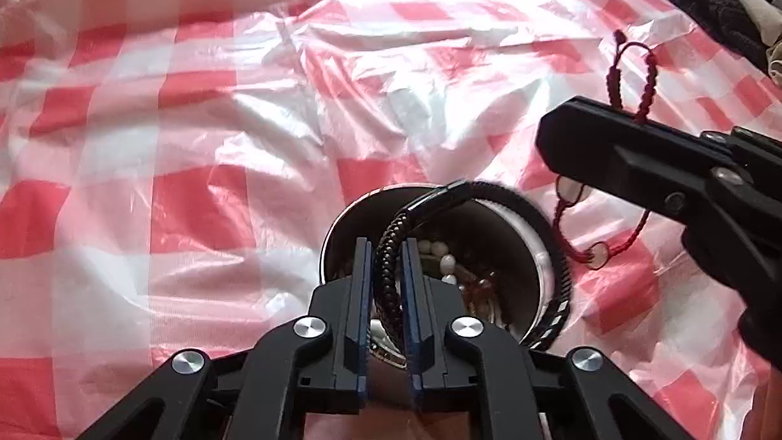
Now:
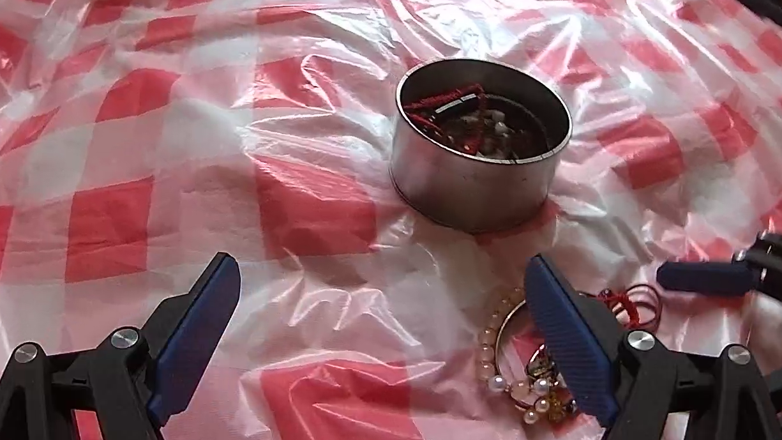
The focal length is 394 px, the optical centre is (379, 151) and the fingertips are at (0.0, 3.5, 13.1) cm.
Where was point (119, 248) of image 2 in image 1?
[37, 439]
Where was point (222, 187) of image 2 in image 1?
[123, 391]
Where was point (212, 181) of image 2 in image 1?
[112, 382]
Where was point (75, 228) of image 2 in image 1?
out of view
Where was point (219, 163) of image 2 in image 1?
[115, 361]
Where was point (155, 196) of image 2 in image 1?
[57, 387]
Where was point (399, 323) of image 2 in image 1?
out of view
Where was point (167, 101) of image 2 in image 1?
[52, 244]
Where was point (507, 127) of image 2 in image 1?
[457, 262]
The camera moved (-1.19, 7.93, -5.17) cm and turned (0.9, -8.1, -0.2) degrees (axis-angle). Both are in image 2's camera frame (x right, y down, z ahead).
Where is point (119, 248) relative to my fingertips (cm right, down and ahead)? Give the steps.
Same point in image 1: (37, 439)
Lens distortion: too large to triangulate
Depth by eye ≈ 15.4 cm
Right of the camera ≈ -12.4 cm
Down from the camera ≈ 4.6 cm
From the fingertips = (right, down, depth) - fingertips = (-12.4, 4.6, 15.4) - (0.0, 3.5, 13.1) = (-12.4, 1.1, 2.3) cm
If I closed now, would that point be between the fingertips? no
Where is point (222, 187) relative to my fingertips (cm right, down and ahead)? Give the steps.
Same point in image 1: (123, 391)
Lens distortion: too large to triangulate
Depth by eye ≈ 17.5 cm
Right of the camera ≈ -7.4 cm
Down from the camera ≈ 1.7 cm
From the fingertips = (right, down, depth) - fingertips = (-7.4, 1.7, 17.5) - (0.0, 3.5, 13.1) = (-7.4, -1.8, 4.4) cm
If I closed now, would that point be between the fingertips? no
